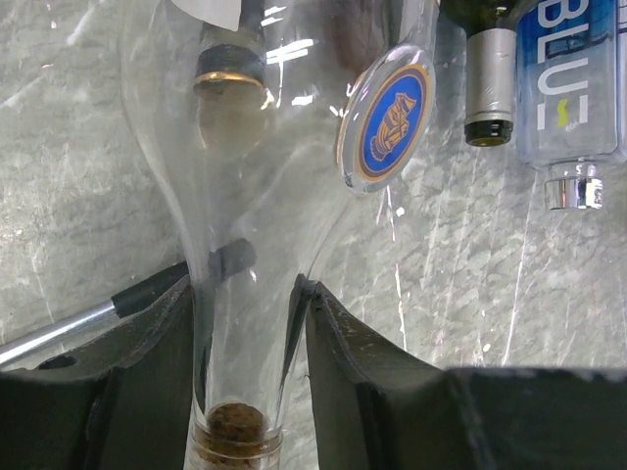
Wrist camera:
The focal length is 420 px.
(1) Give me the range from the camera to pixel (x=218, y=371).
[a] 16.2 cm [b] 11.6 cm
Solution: b
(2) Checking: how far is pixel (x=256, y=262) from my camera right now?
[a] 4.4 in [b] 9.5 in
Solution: a
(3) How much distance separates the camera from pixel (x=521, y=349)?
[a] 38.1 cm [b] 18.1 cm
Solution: a
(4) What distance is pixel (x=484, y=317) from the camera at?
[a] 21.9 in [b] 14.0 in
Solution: b
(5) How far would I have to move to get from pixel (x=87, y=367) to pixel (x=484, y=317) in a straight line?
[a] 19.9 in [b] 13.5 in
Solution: b
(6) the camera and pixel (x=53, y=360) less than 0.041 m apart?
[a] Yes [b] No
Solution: b
